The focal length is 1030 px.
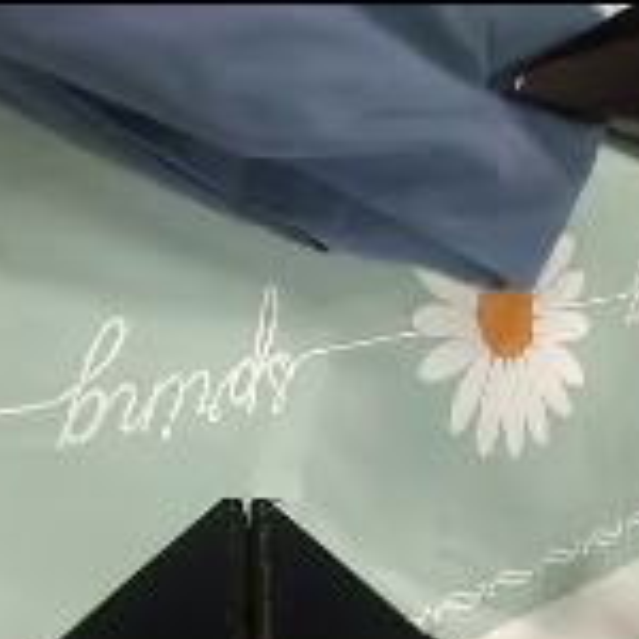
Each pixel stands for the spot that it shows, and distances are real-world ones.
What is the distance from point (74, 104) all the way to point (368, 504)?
183 millimetres

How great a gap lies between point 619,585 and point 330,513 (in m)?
0.196

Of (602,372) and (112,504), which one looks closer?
(112,504)

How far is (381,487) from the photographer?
396mm

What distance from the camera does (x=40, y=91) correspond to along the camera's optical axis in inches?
12.19

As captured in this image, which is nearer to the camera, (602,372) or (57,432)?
(57,432)

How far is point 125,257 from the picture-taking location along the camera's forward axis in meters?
0.326

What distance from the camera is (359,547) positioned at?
0.387 metres

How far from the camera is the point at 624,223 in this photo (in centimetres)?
51.7

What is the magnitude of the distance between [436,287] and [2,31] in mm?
205

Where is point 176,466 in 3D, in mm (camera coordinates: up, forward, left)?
(-49, 334, 47)

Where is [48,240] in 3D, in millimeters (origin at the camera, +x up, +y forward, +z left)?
(24, 308, 82)

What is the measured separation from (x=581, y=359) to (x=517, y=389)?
5.0 cm

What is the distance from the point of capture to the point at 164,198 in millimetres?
337

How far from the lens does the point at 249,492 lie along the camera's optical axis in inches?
13.89

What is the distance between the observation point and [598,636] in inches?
19.14

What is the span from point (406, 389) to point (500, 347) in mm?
61

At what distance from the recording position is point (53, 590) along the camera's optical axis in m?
0.302

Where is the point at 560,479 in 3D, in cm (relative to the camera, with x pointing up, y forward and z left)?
(-7.3, 47.2, -11.0)

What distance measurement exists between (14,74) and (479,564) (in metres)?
0.270
